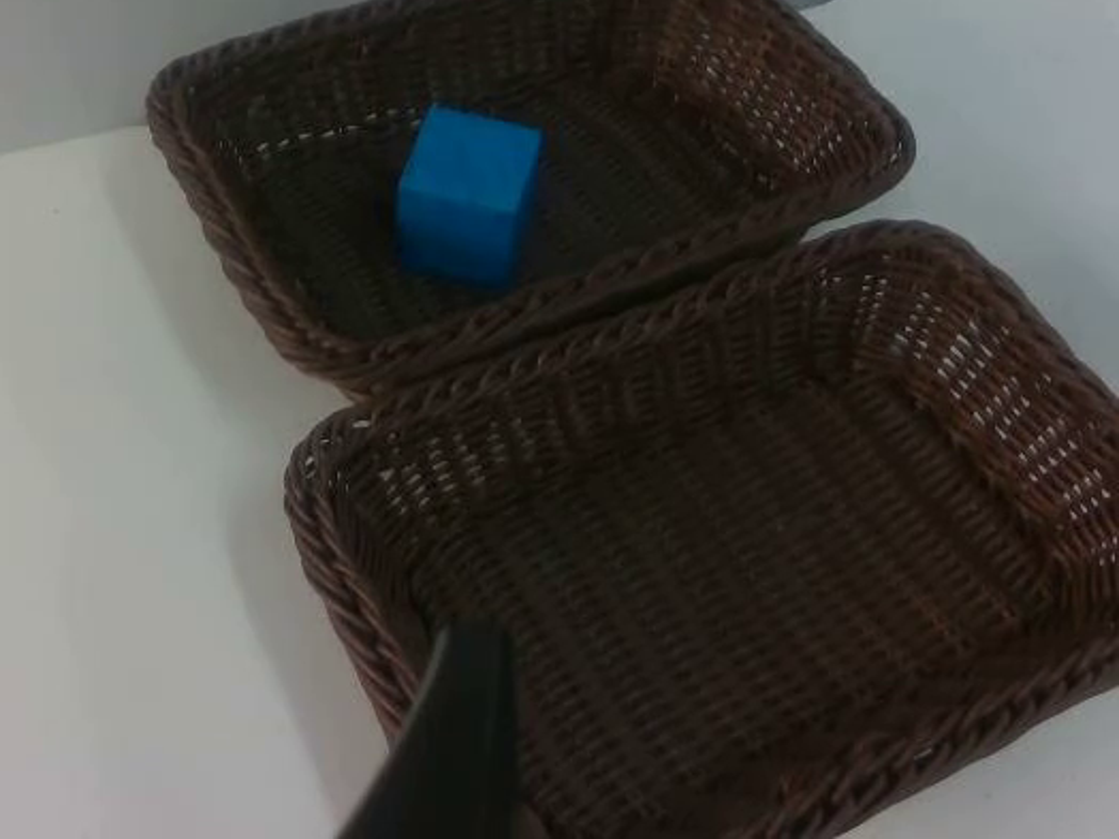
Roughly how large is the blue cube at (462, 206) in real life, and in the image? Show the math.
Actual size: about 6.8 cm
Edge pixels: (445, 276), (484, 118)
Size in the image = sqrt((484 - 445)^2 + (276 - 118)^2) = 163 px
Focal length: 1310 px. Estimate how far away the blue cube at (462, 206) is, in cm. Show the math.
Distance from the camera = focal length * actual size / size in the image = 1310 * 6.8 / 163 = 54.7 cm
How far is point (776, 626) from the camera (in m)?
0.477
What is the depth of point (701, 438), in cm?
52.7
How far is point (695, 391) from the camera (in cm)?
52.1
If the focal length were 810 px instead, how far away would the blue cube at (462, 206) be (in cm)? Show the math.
Distance from the camera = focal length * actual size / size in the image = 810 * 6.8 / 163 = 33.8 cm
